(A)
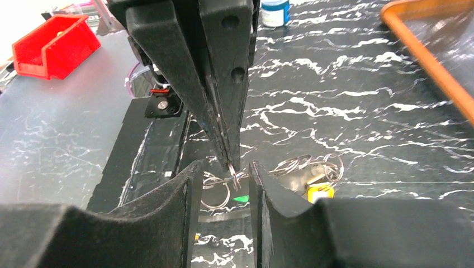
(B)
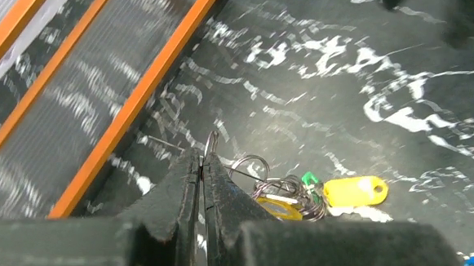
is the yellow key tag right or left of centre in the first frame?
right
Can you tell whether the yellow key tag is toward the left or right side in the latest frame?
right
